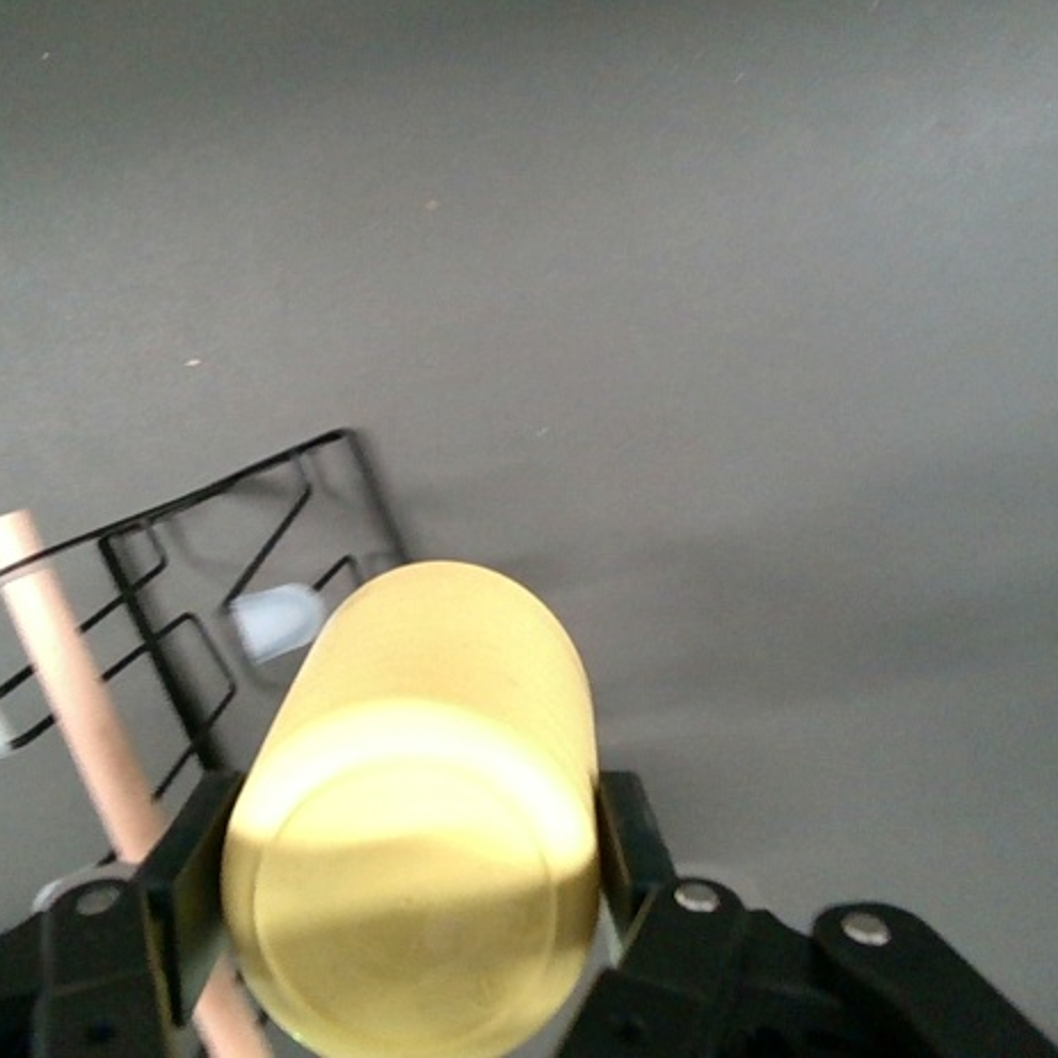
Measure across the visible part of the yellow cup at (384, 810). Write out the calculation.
True size ≈ 5.5 cm
Endpoints: (236, 810), (592, 810)
Size in pixels = 592 − 236 = 356 px
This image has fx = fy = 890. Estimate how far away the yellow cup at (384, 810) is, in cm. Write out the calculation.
Depth = focal length × true size / size in pixels = 890 × 5.5 / 356 = 13.8 cm
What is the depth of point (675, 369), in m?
0.391
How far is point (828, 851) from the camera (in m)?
0.419
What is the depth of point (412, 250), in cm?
39.1
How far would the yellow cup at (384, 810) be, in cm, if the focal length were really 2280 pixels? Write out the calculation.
Depth = focal length × true size / size in pixels = 2280 × 5.5 / 356 = 35.2 cm
